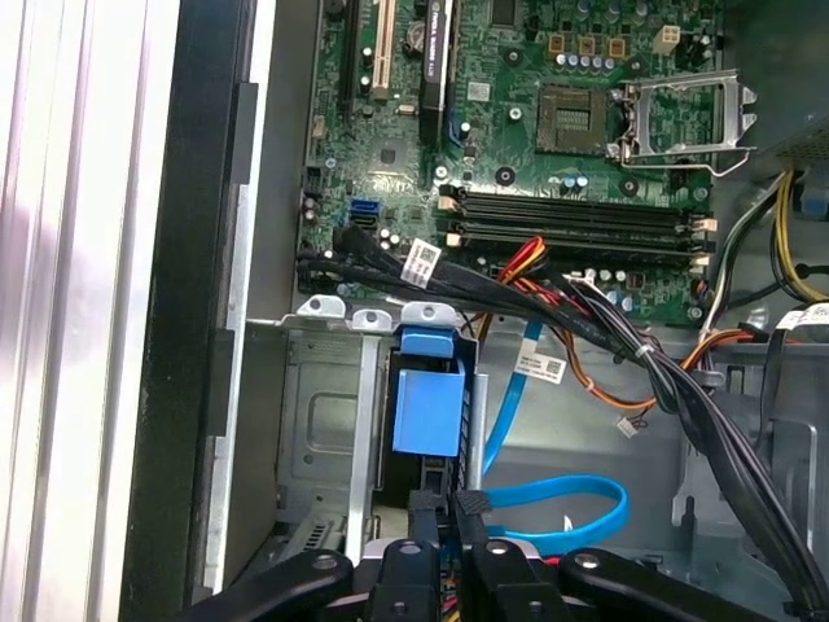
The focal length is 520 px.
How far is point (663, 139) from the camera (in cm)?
31.0
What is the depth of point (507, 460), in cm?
31.9
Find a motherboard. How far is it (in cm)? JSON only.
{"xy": [544, 144], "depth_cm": 30.9}
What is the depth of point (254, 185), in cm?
15.8
